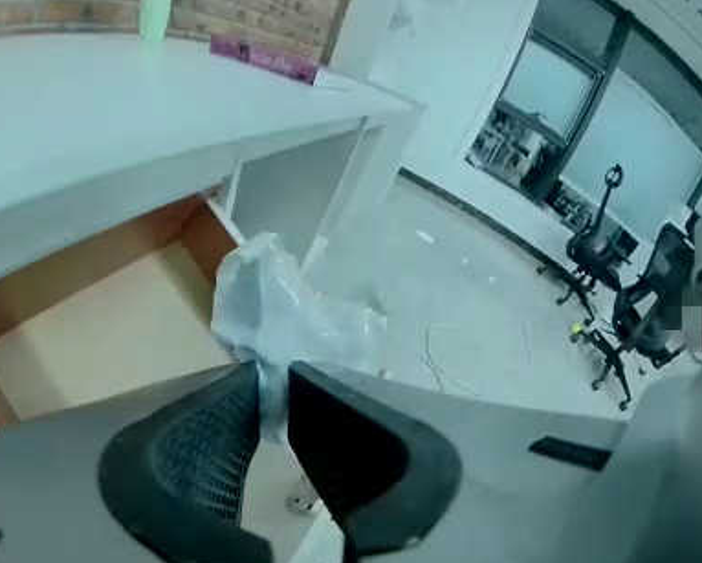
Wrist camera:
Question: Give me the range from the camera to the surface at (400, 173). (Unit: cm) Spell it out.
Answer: Two hundred eighty-eight centimetres

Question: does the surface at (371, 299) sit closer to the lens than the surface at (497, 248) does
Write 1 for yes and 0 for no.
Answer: 1

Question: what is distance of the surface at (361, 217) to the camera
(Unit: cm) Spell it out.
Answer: One hundred eighty-five centimetres

